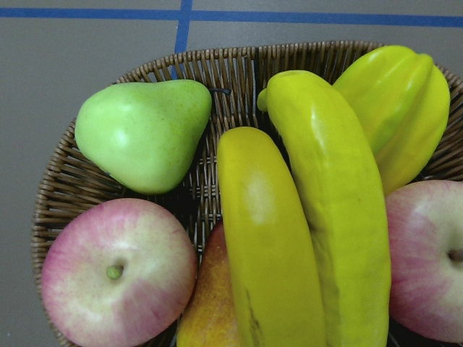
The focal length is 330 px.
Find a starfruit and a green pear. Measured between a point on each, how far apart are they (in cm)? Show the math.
Starfruit: at (398, 108), depth ~ 17.8 cm
Green pear: at (144, 130), depth ~ 18.8 cm
Difference across the image ~ 13.9 cm
Depth difference = 18.8 - 17.8 = 1.0 cm
Total distance = sqrt(difference across the image**2 + depth difference**2) = sqrt(13.9**2 + 1.0**2) = 13.9 cm
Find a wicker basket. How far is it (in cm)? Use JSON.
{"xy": [65, 194], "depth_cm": 23.0}
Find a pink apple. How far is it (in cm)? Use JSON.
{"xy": [116, 272], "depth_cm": 16.9}
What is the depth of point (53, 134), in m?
0.278
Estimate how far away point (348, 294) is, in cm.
14.8
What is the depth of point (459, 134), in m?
0.225
